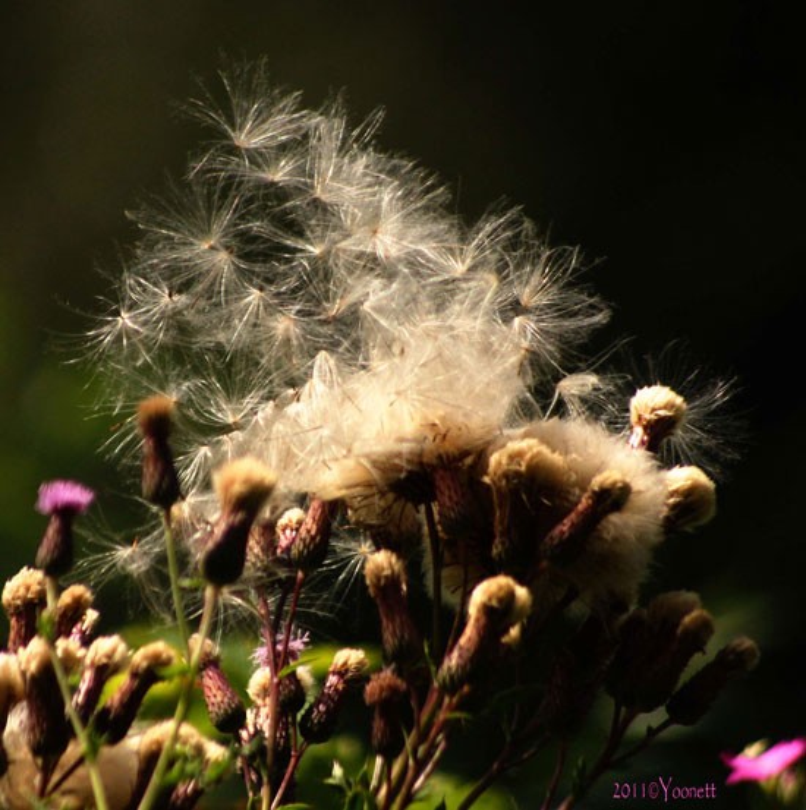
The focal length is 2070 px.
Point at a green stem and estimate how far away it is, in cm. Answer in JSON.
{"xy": [175, 579], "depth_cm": 30.6}
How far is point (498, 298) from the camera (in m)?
0.383
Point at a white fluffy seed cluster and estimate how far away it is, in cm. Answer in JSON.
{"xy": [327, 301], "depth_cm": 37.7}
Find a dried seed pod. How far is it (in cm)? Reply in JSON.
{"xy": [235, 517], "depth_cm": 30.6}
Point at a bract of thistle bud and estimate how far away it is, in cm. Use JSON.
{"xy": [157, 451], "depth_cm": 32.4}
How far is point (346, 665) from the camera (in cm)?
33.9
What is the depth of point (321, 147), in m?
0.397
